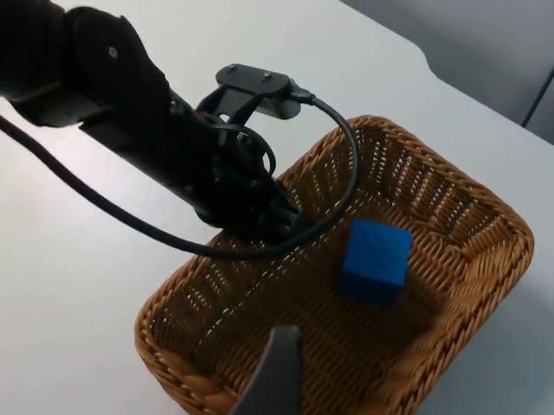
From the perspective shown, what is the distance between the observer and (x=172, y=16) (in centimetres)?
67.7

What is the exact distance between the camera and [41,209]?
0.53 meters

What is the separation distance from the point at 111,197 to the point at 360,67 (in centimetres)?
32.7

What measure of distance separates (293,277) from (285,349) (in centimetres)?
37.7

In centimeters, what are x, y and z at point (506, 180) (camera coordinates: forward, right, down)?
(54.9, 23.7, -4.4)

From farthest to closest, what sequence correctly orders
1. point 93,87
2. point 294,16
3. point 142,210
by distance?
point 294,16 > point 142,210 > point 93,87

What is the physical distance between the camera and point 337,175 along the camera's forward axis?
0.50 metres

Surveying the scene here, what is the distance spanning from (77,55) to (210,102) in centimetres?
15.7

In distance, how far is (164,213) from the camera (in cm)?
52.4

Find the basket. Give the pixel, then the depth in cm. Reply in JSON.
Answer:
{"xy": [486, 251], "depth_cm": 46.4}

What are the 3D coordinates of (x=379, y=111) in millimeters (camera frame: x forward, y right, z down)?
(596, 116, -125)

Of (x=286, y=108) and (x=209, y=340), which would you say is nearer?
(x=286, y=108)

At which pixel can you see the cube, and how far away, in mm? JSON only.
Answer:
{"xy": [375, 259], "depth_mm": 426}

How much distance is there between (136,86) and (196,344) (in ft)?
0.77

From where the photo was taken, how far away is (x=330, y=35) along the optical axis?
26.05 inches

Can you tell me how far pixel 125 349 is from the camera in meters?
0.45

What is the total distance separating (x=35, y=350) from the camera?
0.45 metres

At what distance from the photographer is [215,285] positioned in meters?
0.44

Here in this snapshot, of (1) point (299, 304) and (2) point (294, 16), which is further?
(2) point (294, 16)
